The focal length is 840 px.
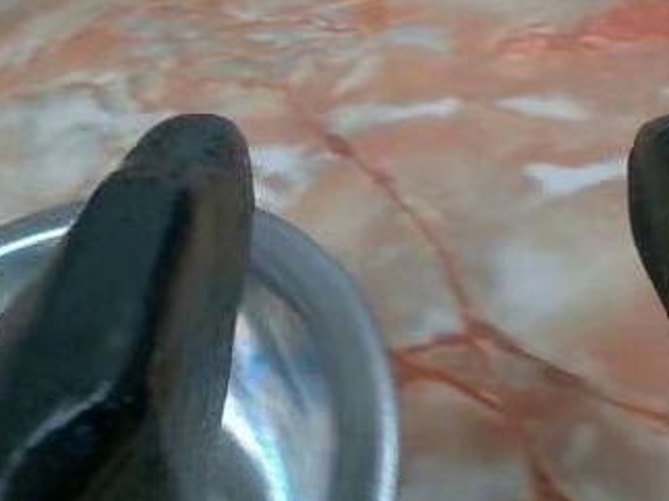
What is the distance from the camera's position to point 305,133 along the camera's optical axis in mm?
245

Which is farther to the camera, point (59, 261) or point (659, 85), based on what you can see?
point (659, 85)

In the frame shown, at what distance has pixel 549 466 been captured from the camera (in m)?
0.15

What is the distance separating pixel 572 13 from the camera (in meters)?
0.25

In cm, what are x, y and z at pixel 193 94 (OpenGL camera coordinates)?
(-4.8, 5.4, -28.2)

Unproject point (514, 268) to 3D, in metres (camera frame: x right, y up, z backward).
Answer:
(0.039, -0.003, -0.182)

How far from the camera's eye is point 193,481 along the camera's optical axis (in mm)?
73

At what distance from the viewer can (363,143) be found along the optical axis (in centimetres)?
23.2

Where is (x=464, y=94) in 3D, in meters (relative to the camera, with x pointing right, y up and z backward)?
(0.037, 0.045, -0.235)

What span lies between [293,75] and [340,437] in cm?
17.2

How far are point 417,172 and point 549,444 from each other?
88 millimetres

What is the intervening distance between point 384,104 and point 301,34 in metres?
0.06

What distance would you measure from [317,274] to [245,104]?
139mm

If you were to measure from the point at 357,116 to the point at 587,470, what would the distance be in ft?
0.43

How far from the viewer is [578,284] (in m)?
0.17

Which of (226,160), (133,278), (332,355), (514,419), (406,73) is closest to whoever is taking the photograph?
(133,278)

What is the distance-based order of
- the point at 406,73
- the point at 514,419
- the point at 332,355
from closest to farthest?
the point at 332,355 → the point at 514,419 → the point at 406,73

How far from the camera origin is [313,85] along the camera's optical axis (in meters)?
0.26

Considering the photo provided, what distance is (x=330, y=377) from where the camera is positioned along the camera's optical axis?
0.13m

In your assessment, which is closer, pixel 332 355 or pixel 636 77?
pixel 332 355

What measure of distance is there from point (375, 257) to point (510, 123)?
0.06 meters

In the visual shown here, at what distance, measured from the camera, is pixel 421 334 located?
17.6 centimetres

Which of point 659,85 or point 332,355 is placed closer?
point 332,355
